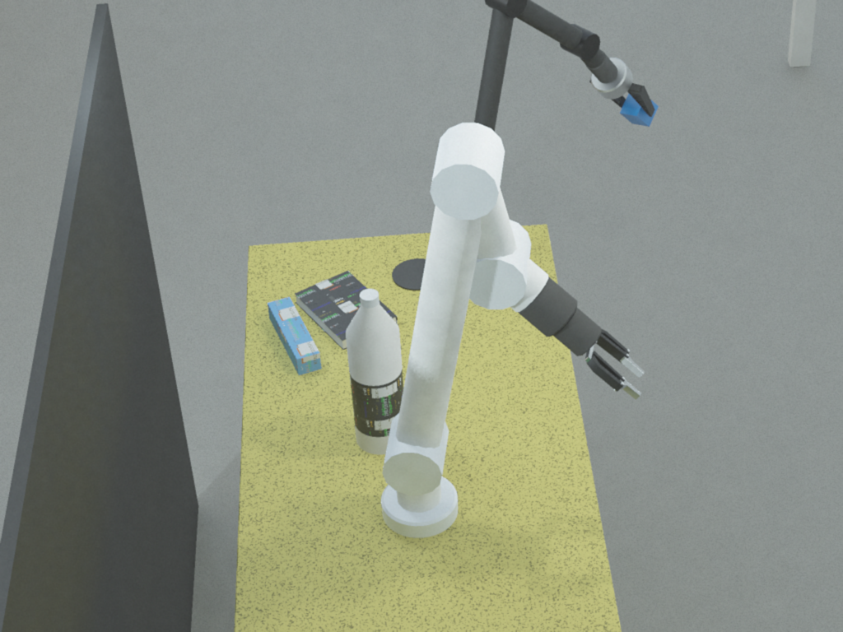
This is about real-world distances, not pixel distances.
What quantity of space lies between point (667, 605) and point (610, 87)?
42.10 inches

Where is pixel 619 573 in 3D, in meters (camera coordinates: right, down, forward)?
(0.414, 0.540, 3.773)

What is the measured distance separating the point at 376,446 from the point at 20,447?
2.826ft

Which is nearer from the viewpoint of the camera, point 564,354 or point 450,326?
point 450,326

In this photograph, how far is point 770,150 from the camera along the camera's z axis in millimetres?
4963

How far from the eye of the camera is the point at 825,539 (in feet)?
12.530

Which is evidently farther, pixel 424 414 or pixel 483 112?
pixel 483 112

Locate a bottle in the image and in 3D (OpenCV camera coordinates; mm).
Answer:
[374,373], at (-77, 93, 2942)

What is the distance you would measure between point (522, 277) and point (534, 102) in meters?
2.666

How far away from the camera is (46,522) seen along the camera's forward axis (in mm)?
2354

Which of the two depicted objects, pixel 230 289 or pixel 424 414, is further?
pixel 230 289

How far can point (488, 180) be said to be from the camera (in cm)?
245.2

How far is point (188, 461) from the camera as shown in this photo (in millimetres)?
3879

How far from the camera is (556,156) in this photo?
4991 millimetres

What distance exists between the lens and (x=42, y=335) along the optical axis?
2.480 m

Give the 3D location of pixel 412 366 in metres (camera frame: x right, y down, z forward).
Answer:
(-0.013, 0.076, 2.718)

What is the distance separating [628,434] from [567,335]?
1.473 meters

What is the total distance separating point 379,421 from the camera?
9.872 ft

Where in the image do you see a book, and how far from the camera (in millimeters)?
(334, 304), 3344 millimeters
